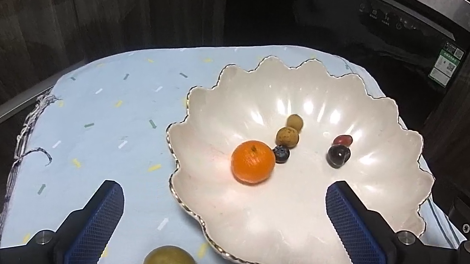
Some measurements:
A person stands across from the camera looking straight at it. To that person, is the tangerine at (252, 162) on the left or right side of the blueberry at (338, 156)? Answer: right
If sunlight bounced off a mirror at the blueberry at (338, 156) and landed on the tangerine at (252, 162), which way in the frame would the reflected light travel, right or left? Answer: left
